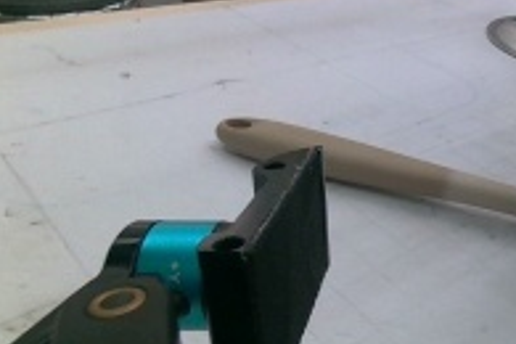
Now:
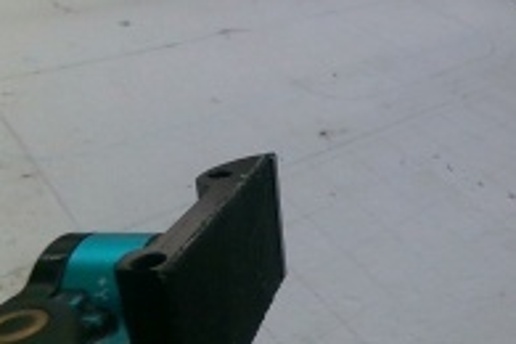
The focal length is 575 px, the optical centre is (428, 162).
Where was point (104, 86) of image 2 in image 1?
[107, 136]
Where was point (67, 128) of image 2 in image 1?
[73, 177]
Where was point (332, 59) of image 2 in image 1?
[322, 107]
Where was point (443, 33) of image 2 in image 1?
[428, 80]
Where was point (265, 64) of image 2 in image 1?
[260, 113]
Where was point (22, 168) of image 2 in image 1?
[31, 215]
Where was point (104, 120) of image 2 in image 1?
[108, 169]
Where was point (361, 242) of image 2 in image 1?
[351, 281]
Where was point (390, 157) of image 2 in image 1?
[378, 200]
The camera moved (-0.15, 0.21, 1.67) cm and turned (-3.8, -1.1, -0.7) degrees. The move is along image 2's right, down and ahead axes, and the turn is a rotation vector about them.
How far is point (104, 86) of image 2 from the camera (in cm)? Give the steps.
Same point in image 1: (107, 136)
Lens distortion: small
With the camera's turn undone = (107, 136) rotated by (3.8, 1.1, 0.7) degrees = (120, 94)
Shift in x = 120 - 104 = 16 px
Pixels from centre = 120 - 428 = -308 px
Depth = (focal length · move right - pixels from centre · move ahead) / shift = (575 · (-0.15) - (-308) · 1.67) / 16 = (-86.25 - (-514.36)) / 16 = 428.11 / 16 = 26.8 cm
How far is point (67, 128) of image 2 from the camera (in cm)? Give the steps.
Same point in image 1: (73, 177)
Lens distortion: small
With the camera's turn undone = (73, 177) rotated by (3.8, 1.1, 0.7) degrees = (88, 135)
Shift in x = 88 - 67 = 21 px
Pixels from centre = 88 - 428 = -340 px
Depth = (focal length · move right - pixels from centre · move ahead) / shift = (575 · (-0.15) - (-340) · 1.67) / 21 = (-86.25 - (-567.8)) / 21 = 481.55 / 21 = 22.9 cm
